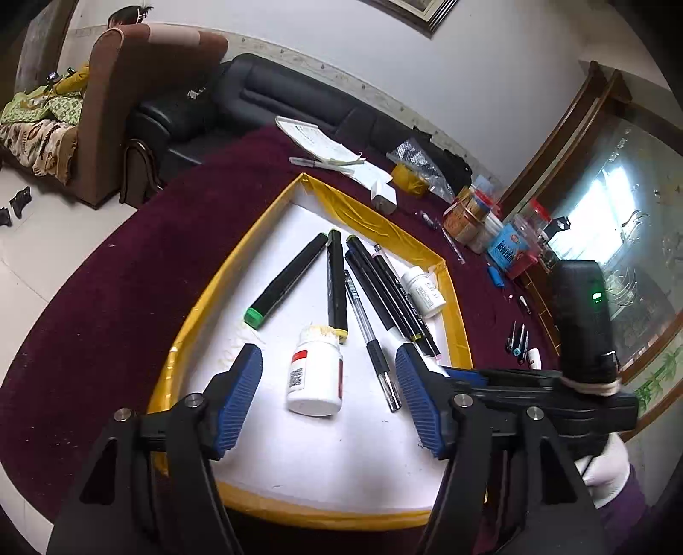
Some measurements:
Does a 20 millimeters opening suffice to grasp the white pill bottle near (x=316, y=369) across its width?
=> No
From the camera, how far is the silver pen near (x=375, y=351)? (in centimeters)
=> 21.2 centimeters
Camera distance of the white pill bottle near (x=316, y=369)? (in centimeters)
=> 15.0 centimeters
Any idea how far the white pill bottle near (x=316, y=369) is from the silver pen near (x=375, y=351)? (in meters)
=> 0.078 meters
